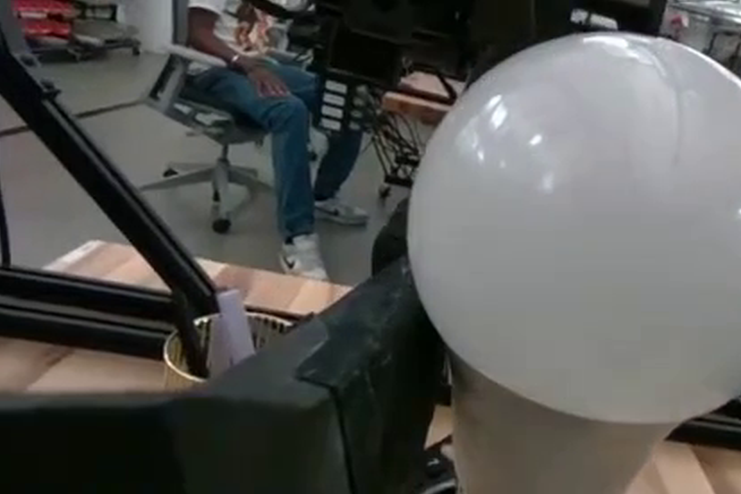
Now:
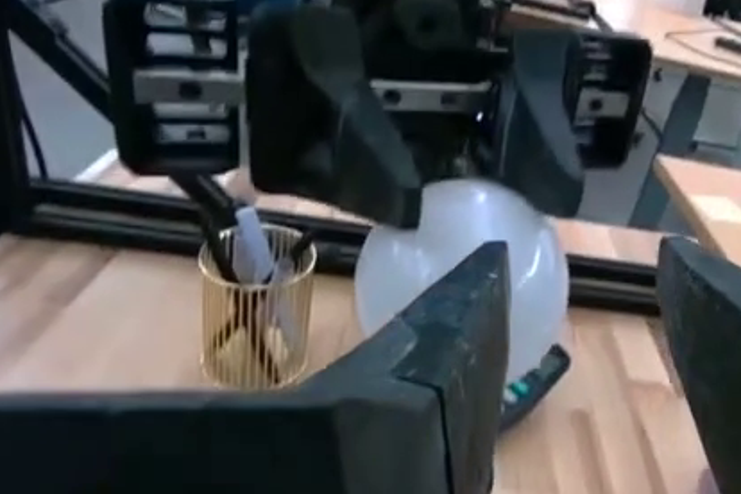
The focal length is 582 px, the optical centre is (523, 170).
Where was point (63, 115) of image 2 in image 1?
[55, 228]
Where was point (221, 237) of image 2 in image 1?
[195, 325]
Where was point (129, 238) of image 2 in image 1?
[90, 334]
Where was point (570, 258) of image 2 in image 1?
hidden
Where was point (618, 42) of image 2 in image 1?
moved
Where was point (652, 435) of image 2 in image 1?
out of view
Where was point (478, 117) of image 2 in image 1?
moved
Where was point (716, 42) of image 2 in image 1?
hidden
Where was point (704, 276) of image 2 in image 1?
on the gripper
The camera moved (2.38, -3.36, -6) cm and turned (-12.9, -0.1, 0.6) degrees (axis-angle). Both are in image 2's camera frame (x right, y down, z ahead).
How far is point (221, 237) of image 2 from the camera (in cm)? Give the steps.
Match in image 1: (195, 325)
Lens distortion: small
Without the rotation = (195, 325) rotated by (12.9, 0.1, -0.6) degrees = (208, 194)
Shift in y = 194 - 237 = -43 px
Pixels from centre = 194 - 170 = 24 px
Depth = (focal length * move down - pixels from centre * move ahead) / shift = (582 * (-3.36) - 24 * (-6)) / (-43) = (-1955.52 - (-144)) / (-43) = -1811.52 / (-43) = 42.1 cm
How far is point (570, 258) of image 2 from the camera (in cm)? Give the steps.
Match in image 1: hidden, so can't triangulate
Depth ≈ 66.0 cm
